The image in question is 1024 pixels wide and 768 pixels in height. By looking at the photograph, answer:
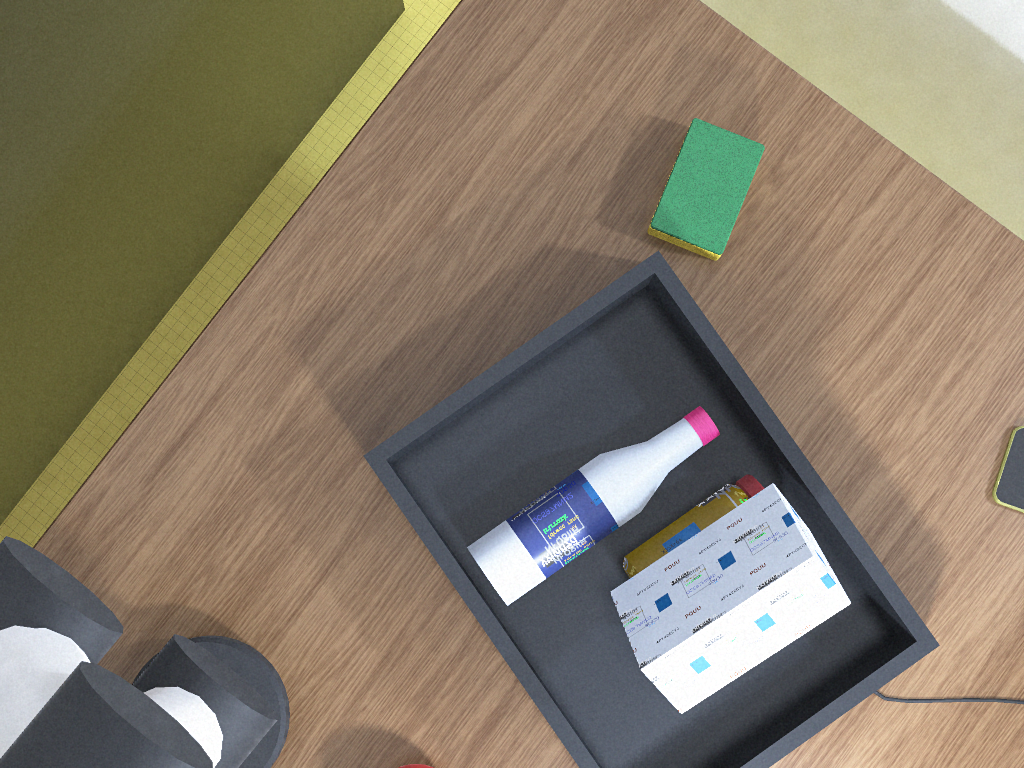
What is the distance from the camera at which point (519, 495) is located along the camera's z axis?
1611 millimetres

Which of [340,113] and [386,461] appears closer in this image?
[386,461]

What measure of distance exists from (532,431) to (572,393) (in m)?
0.048

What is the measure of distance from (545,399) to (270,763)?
387mm

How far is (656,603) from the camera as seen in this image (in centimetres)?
148.0

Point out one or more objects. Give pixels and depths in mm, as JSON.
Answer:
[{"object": "sponge", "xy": [706, 189], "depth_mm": 1598}, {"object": "bottle", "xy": [584, 508], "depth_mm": 1550}]

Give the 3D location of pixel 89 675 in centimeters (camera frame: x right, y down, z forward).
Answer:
(-25.2, 17.4, 111.0)

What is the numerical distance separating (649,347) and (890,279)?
8.67 inches

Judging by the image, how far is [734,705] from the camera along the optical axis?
1.596 meters

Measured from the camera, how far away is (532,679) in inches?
60.07

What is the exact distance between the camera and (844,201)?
1636 millimetres

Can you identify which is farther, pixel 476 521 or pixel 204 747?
pixel 476 521

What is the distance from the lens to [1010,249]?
5.358 feet

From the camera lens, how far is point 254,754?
156.0cm

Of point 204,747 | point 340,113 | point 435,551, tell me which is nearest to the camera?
point 204,747

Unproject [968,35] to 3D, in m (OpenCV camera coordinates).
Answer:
(0.440, -0.336, 1.792)

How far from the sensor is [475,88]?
164.4cm

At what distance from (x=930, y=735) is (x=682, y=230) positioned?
1.584 feet
